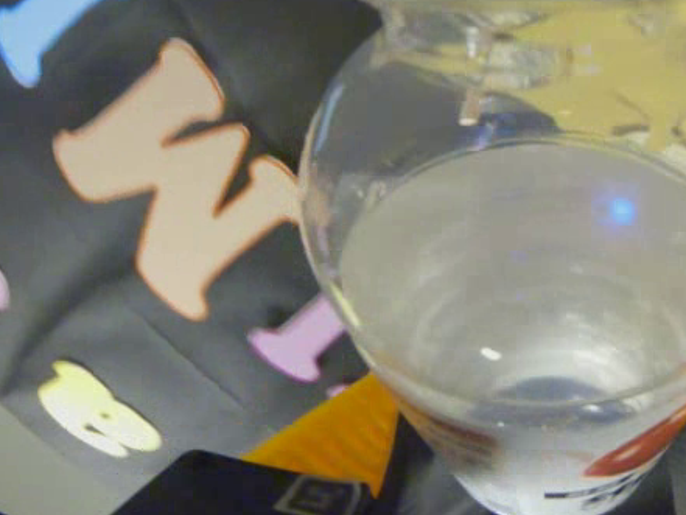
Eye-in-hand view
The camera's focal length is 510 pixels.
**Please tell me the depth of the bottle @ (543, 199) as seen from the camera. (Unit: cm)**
Its depth is about 5.8 centimetres.

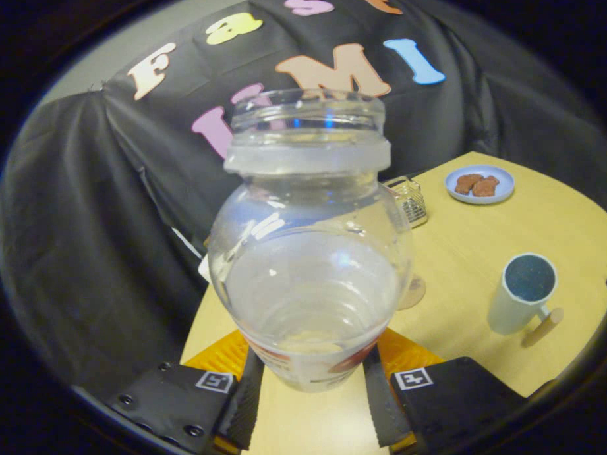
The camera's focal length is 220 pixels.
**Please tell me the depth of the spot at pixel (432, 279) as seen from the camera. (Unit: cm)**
Its depth is about 30.0 centimetres.

